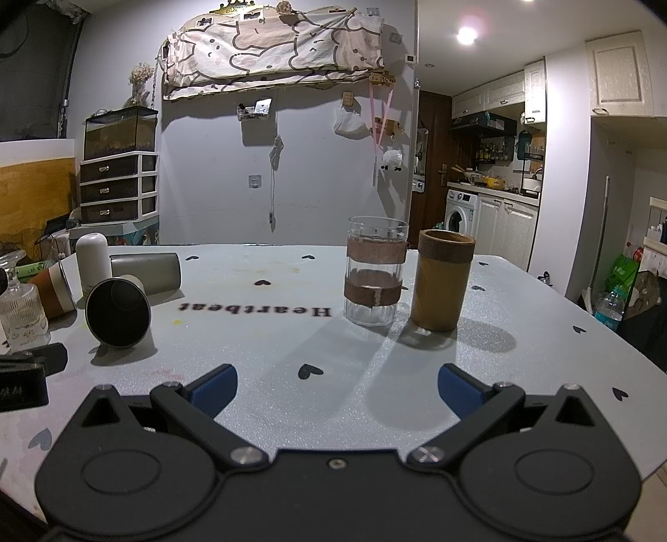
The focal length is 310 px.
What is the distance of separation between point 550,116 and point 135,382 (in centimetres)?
230.3

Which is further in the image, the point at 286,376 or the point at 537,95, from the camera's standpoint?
the point at 537,95

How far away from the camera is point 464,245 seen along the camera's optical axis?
34.8 centimetres

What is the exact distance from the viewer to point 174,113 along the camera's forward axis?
41.88 inches

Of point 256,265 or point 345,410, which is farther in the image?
point 256,265

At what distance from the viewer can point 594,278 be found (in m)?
1.361

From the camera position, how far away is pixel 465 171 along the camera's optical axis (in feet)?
9.918

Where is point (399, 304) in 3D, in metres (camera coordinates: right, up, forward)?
(0.089, -0.023, 0.460)

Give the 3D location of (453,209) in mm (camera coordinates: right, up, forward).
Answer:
(1169, 836, 3000)

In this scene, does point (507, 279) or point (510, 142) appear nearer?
point (507, 279)

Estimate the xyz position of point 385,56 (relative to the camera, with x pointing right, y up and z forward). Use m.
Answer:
(0.192, 0.998, 1.040)

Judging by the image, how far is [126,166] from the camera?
93.9cm

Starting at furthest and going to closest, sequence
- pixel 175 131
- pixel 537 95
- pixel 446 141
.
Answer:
1. pixel 446 141
2. pixel 537 95
3. pixel 175 131

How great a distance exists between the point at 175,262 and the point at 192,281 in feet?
0.224

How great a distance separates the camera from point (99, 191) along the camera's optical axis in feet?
3.095

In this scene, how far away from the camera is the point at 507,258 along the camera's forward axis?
211.2 centimetres

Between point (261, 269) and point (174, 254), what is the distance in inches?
6.90

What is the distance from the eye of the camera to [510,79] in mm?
1818

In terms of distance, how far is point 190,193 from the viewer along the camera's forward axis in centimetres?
121.8

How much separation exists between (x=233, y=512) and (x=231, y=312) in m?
0.389

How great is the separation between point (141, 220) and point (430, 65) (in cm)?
256.2

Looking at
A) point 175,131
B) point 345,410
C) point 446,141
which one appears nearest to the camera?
point 345,410

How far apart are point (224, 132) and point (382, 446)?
1.320 meters
